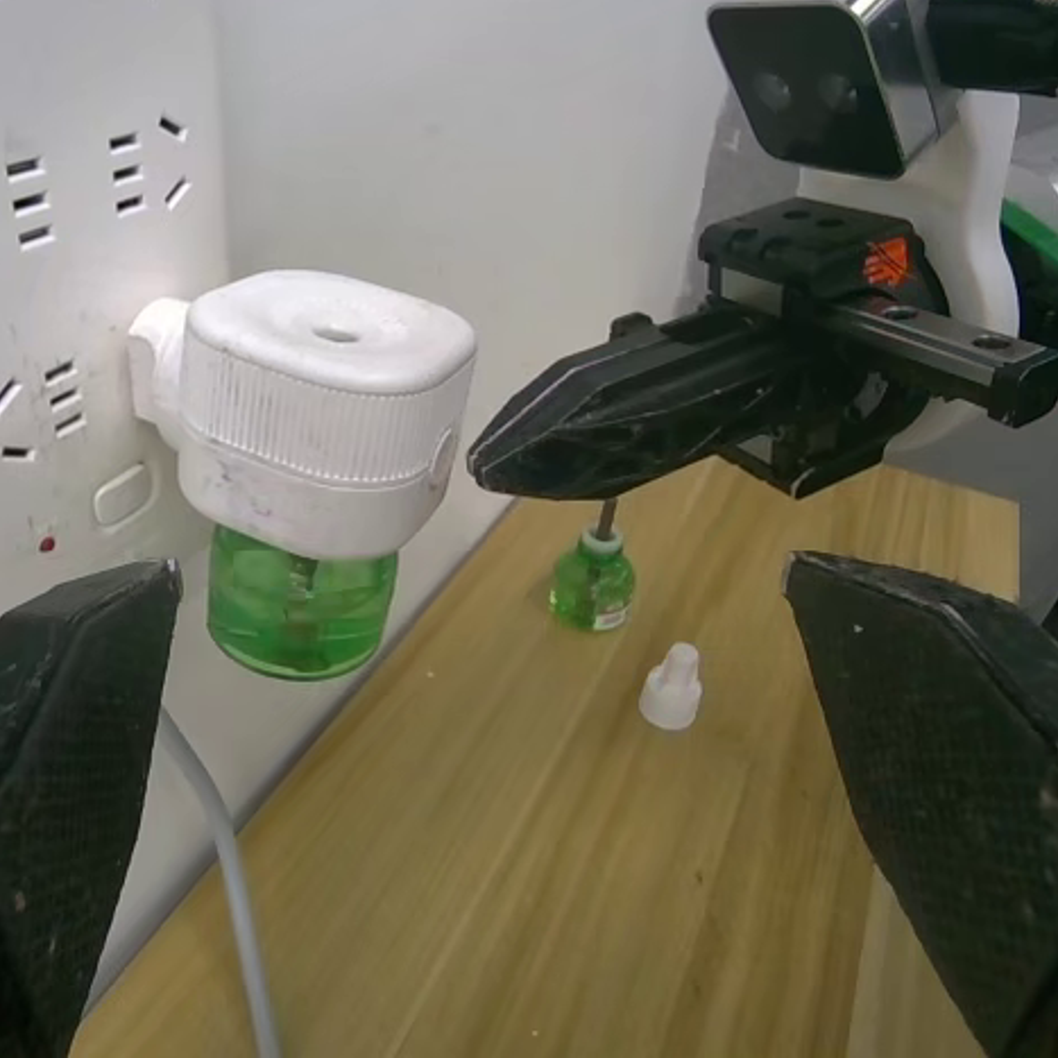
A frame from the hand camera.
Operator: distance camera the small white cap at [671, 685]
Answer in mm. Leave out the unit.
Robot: 426
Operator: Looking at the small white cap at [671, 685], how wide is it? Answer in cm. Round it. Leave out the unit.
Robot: 3
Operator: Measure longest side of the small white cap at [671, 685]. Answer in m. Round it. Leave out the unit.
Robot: 0.04
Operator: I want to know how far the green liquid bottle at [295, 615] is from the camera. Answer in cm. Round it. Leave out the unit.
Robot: 19
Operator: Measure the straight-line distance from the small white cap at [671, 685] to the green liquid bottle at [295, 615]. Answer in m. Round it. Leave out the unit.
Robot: 0.29
